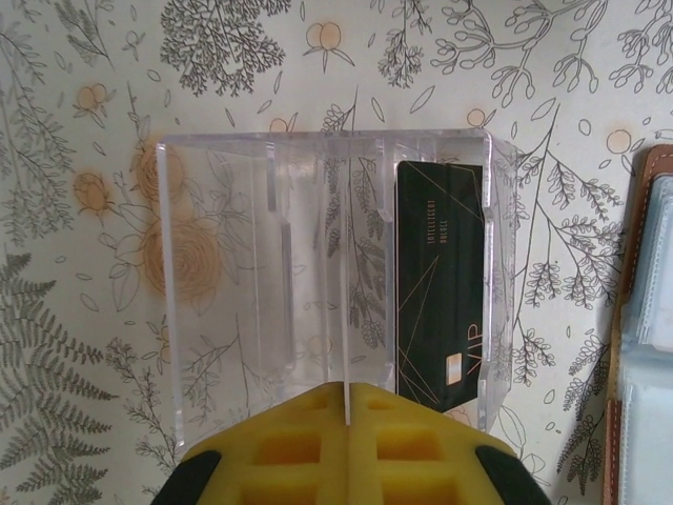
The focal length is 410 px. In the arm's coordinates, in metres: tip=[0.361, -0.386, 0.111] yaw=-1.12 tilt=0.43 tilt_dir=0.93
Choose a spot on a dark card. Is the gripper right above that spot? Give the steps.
Dark card: at (440, 218)
Spot straight below the gripper: (387, 316)
Error right in the picture ~ 0.020 m
Error up in the picture ~ 0.042 m
Picture right, in the arm's axes = (cos(yaw), sin(yaw)) = (cos(-1.12), sin(-1.12)) = (0.436, -0.900)
Picture up, in the arm's axes = (-sin(yaw), cos(yaw)) = (0.900, 0.436)
Move = error right * picture right + error up * picture up = 0.020 * (0.436, -0.900) + 0.042 * (0.900, 0.436) = (0.047, 0.000) m
Target = tip + move = (0.361, -0.386) + (0.047, 0.000) = (0.408, -0.386) m
Distance to move = sqrt(0.047**2 + 0.000**2) = 0.047 m
Lined up (within 0.02 m)? 0.047 >= 0.02, so no
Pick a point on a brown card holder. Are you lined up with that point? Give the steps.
Brown card holder: at (657, 158)
Spot straight below the gripper: (387, 316)
Error right in the picture ~ 0.102 m
Error up in the picture ~ 0.064 m
Picture right, in the arm's axes = (cos(yaw), sin(yaw)) = (cos(-1.12), sin(-1.12)) = (0.436, -0.900)
Picture up, in the arm's axes = (-sin(yaw), cos(yaw)) = (0.900, 0.436)
Move = error right * picture right + error up * picture up = 0.102 * (0.436, -0.900) + 0.064 * (0.900, 0.436) = (0.102, -0.064) m
Target = tip + move = (0.361, -0.386) + (0.102, -0.064) = (0.463, -0.450) m
Distance to move = sqrt(0.102**2 + (-0.064)**2) = 0.120 m
Lined up (within 0.02 m)? 0.120 >= 0.02, so no
